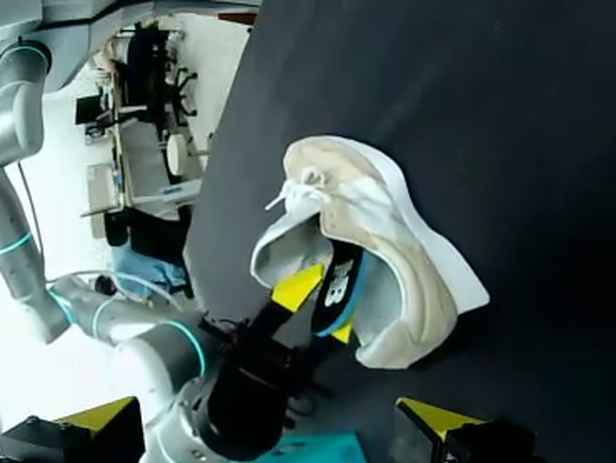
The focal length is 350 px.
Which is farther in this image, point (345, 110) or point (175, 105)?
point (175, 105)

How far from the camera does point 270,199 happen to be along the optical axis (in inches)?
23.19

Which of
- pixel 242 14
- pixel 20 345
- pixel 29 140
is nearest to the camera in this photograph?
pixel 29 140

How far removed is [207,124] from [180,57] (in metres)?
1.325

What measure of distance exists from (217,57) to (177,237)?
159.1 cm

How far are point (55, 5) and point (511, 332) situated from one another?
826 millimetres

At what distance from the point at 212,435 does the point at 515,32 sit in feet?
1.302

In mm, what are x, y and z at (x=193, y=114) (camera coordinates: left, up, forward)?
(1135, 1233, 3353)

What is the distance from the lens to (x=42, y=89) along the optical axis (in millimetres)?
484

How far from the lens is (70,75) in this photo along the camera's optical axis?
0.632 meters

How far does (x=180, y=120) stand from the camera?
11.947 ft

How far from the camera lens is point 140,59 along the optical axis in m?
3.795

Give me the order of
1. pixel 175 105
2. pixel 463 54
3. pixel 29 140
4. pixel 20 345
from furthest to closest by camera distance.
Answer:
1. pixel 175 105
2. pixel 20 345
3. pixel 29 140
4. pixel 463 54

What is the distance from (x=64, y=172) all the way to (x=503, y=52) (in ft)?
14.496

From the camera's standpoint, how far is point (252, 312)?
0.724 meters

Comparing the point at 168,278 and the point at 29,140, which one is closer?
the point at 29,140

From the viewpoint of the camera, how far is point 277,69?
51.1 centimetres

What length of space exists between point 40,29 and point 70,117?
4.393 meters

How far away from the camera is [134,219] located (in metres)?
2.099

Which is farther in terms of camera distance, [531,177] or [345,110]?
[345,110]

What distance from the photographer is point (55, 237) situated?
9.874 feet

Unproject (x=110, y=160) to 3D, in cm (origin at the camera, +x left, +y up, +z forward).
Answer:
(237.4, 93.2, 377.6)

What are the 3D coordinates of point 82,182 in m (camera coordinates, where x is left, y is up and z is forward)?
(2.581, 0.644, 3.462)
